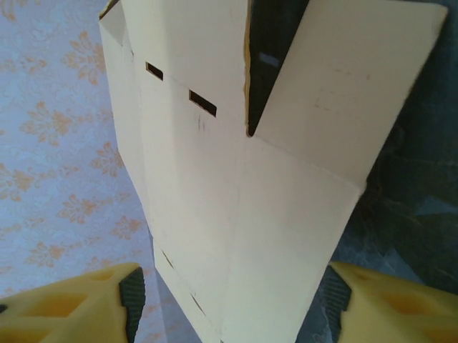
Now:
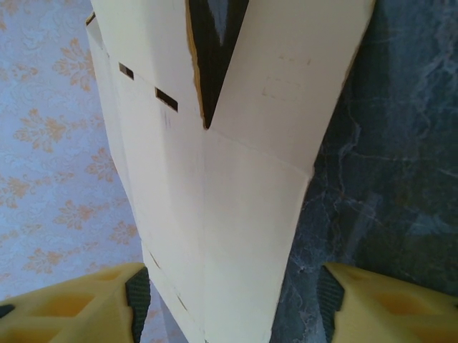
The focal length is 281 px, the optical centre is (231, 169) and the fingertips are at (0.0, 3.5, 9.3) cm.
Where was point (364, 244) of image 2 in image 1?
[398, 243]
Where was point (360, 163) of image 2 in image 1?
[401, 166]
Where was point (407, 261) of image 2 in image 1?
[445, 261]
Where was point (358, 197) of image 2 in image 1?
[396, 198]
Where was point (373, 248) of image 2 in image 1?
[408, 247]
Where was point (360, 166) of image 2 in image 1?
[401, 169]
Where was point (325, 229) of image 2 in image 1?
[357, 228]
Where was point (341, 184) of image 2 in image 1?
[379, 185]
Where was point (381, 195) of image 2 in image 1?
[420, 196]
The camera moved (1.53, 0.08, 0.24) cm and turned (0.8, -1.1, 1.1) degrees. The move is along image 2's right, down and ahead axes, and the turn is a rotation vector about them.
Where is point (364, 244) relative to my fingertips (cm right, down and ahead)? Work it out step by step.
Match in image 1: (398, 243)
Lens distortion: small
Corrected for the turn = (398, 243) rotated by (-0.8, 1.1, -1.1) degrees = (407, 245)
Parallax in x = 407 - 364 = 43 px
Pixels from centre = 407 - 231 = 176 px
Depth = (focal length * move right - pixels from centre * move ahead) / parallax = (281 * 1.53 - 176 * 0.24) / 43 = (429.93 - 42.24) / 43 = 387.69 / 43 = 9.0 cm
Right of the camera = (x - centre x) * depth / focal length = (364 - 231) * 9.0 / 281 = 4.3 cm
Down from the camera = (y - centre y) * depth / focal length = (244 - 169) * 9.0 / 281 = 2.4 cm
From the fingertips = (right, down, depth) - fingertips = (4.3, 2.4, 9.0) - (0.0, 3.5, 9.3) = (4.3, -1.1, -0.3) cm
If I closed now, would that point be between the fingertips? maybe
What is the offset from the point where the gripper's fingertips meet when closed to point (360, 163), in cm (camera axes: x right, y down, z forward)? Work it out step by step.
Match in image 1: (401, 166)
Lens distortion: small
Corrected for the turn = (401, 166) rotated by (-0.8, 1.1, -1.1) degrees = (408, 167)
Parallax in x = 408 - 360 = 48 px
Pixels from centre = 408 - 231 = 177 px
Depth = (focal length * move right - pixels from centre * move ahead) / parallax = (281 * 1.53 - 177 * 0.24) / 48 = (429.93 - 42.48) / 48 = 387.45 / 48 = 8.1 cm
Right of the camera = (x - centre x) * depth / focal length = (360 - 231) * 8.1 / 281 = 3.7 cm
Down from the camera = (y - centre y) * depth / focal length = (163 - 169) * 8.1 / 281 = -0.2 cm
From the fingertips = (right, down, depth) - fingertips = (3.7, -0.2, 8.1) - (0.0, 3.5, 9.3) = (3.7, -3.7, -1.2) cm
If I closed now, would that point be between the fingertips? no
